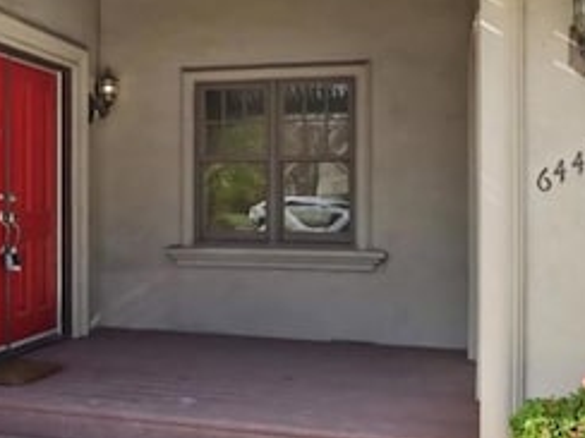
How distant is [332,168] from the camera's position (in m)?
6.93

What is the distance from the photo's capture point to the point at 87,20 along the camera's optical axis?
6.81m

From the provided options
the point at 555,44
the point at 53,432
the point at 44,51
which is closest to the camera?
the point at 555,44

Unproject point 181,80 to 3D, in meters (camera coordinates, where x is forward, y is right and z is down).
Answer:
(7.02, -0.96, -1.19)

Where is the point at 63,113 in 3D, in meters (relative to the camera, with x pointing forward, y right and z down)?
(6.55, -1.86, -0.86)

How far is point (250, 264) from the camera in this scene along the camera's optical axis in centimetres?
690

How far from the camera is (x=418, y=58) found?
6686 mm

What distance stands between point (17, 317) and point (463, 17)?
13.4ft

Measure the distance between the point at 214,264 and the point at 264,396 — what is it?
2.11 m

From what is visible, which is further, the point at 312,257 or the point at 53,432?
the point at 312,257

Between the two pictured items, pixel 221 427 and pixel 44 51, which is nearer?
pixel 221 427

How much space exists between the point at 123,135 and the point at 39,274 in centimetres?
150

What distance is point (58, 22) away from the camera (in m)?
6.24

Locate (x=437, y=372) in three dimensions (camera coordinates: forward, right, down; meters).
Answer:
(5.84, 0.95, 1.03)

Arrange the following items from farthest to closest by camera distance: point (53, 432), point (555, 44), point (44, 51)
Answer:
point (44, 51)
point (53, 432)
point (555, 44)

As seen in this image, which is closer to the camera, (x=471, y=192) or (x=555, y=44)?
(x=555, y=44)

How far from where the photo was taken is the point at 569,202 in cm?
391

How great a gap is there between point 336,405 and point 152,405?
3.47 feet

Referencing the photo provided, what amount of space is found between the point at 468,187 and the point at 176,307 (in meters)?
2.57

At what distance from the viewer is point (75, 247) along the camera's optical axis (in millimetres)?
6633

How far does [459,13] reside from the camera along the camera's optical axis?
21.9 feet

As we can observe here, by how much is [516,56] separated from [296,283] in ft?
11.1

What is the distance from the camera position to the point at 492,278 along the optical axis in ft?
13.0
